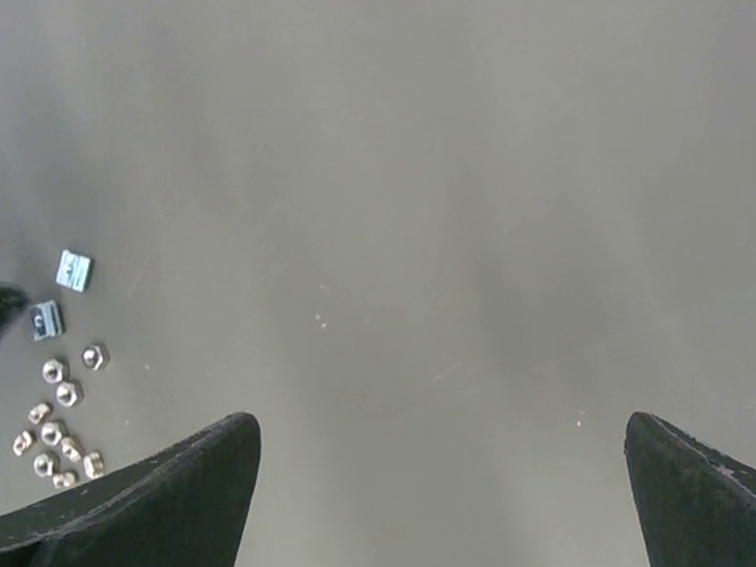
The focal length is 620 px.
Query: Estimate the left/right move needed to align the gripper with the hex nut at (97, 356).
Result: 19.9 centimetres left, more or less.
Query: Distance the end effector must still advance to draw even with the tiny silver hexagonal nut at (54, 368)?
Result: About 13.7 centimetres, forward only.
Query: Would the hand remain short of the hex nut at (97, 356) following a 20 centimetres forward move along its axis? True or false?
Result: False
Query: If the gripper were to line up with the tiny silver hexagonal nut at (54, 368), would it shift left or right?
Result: Left for the tiny silver hexagonal nut at (54, 368).
